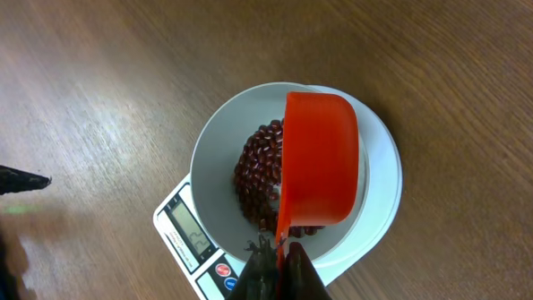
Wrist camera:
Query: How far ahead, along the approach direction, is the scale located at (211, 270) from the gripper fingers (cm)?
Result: ~11.9 centimeters.
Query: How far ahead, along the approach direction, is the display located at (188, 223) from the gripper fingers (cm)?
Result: ~14.7 centimeters.
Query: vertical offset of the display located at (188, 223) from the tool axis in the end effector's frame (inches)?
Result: 4.1 inches down.
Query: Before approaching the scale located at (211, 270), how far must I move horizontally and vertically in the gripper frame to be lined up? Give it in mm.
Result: 66 millimeters left and 135 millimeters down.
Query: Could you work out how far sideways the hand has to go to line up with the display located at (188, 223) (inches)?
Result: 3.6 inches left.
